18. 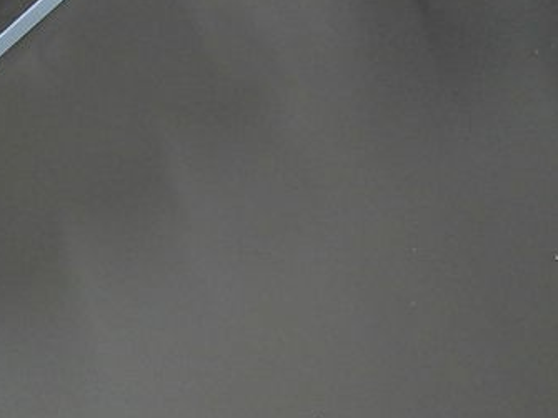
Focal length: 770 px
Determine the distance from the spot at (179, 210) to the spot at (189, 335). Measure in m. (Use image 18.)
0.063 meters
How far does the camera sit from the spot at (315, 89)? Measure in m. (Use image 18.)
0.398 meters
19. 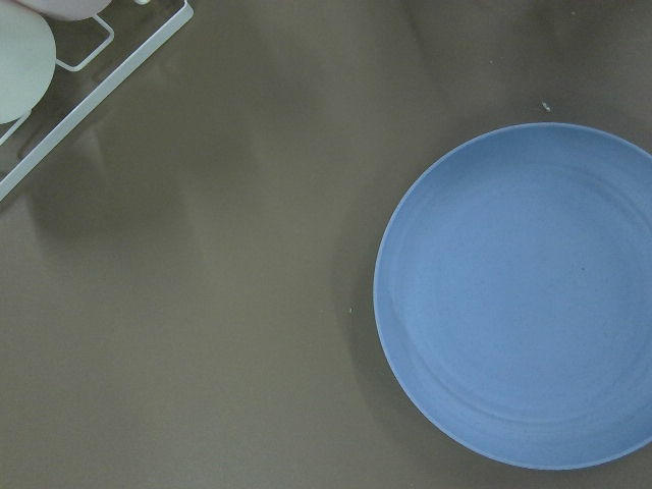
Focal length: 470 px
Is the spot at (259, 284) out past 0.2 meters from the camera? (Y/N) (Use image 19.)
Y
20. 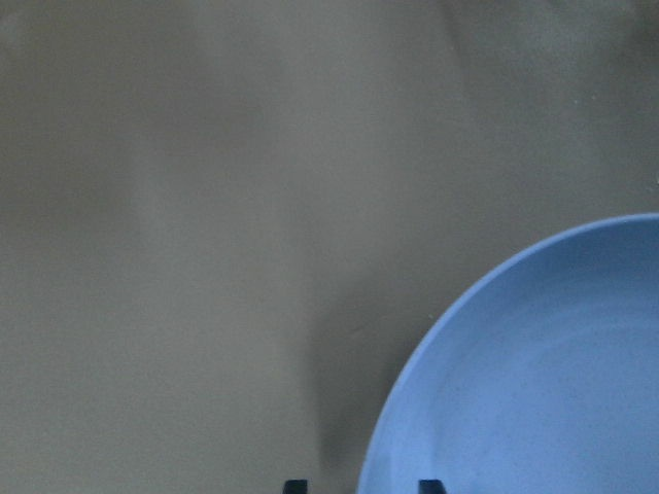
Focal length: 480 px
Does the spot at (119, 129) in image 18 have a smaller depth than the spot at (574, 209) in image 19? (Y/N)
N
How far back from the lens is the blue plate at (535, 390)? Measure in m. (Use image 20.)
0.178 meters
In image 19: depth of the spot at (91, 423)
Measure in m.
0.361 meters
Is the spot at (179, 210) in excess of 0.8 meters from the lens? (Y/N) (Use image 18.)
N
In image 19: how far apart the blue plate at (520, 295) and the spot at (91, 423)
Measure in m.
0.333 meters
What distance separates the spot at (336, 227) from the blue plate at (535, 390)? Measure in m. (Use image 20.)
0.097 meters
